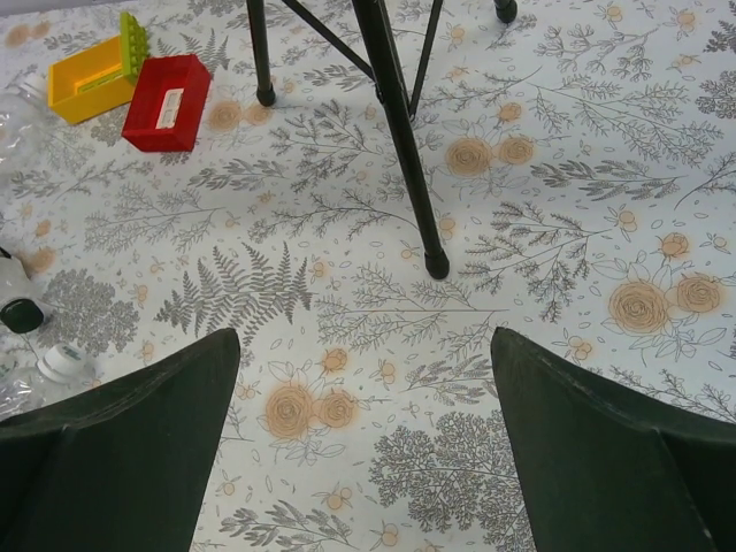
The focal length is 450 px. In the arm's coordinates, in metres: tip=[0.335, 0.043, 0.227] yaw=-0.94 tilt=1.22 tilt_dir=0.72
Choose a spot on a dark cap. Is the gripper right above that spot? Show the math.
Dark cap: pixel (21, 315)
Going straight down, the gripper lands at: (435, 395)
Gap right in the picture ~ -0.383 m
Gap up in the picture ~ 0.078 m
Picture right, in the arm's axes = (cos(yaw), sin(yaw)) = (cos(-0.94), sin(-0.94)) = (0.590, -0.808)
Picture up, in the arm's axes = (-sin(yaw), cos(yaw)) = (0.808, 0.590)
Move = gap right * picture right + gap up * picture up = -0.383 * (0.590, -0.808) + 0.078 * (0.808, 0.590) = (-0.163, 0.355) m
New position = tip + move = (0.335, 0.043) + (-0.163, 0.355) = (0.172, 0.398) m
Length of the move = sqrt((-0.163)**2 + 0.355**2) = 0.391 m
Lined up (within 0.02 m)? 0.391 >= 0.02, so no
